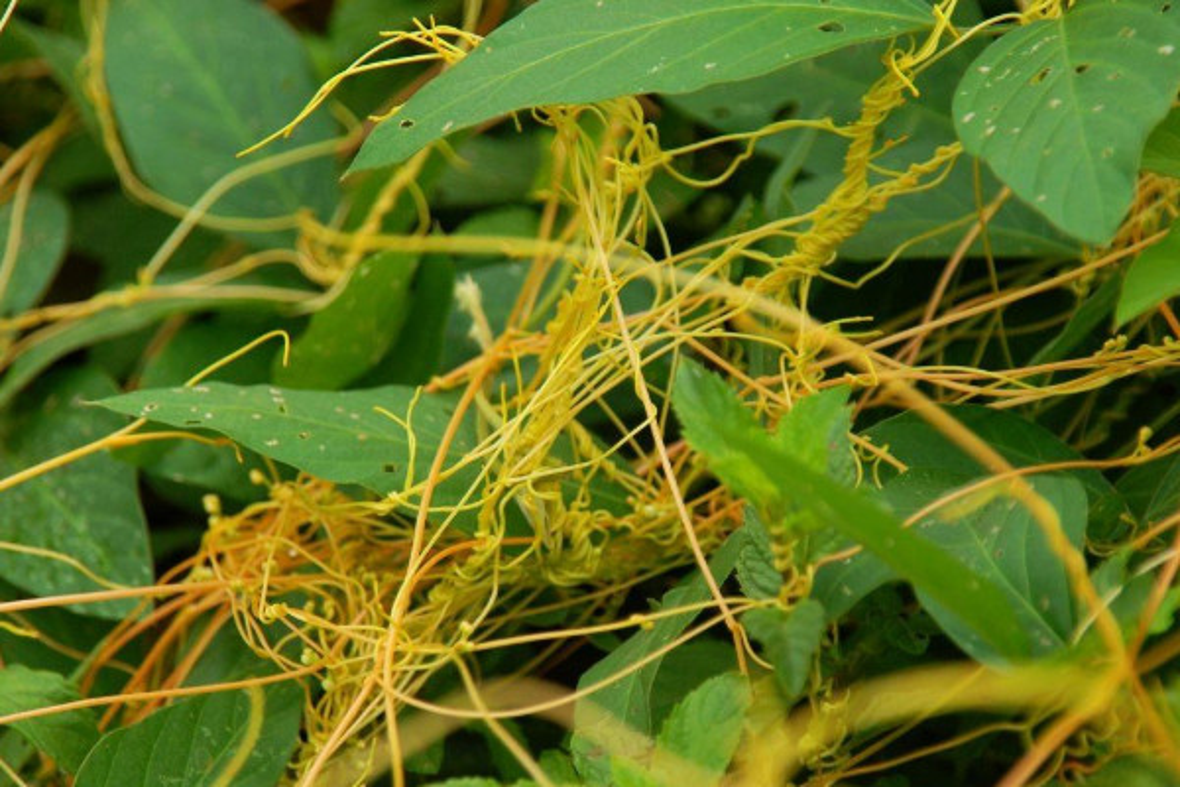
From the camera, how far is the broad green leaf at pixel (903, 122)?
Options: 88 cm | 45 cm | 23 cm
45 cm

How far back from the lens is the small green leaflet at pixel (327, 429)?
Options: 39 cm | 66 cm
39 cm

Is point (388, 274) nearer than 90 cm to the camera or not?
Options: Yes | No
Yes

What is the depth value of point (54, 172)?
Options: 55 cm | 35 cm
55 cm

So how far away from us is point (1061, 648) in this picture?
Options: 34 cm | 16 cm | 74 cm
34 cm

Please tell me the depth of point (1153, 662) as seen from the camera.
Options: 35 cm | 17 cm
35 cm

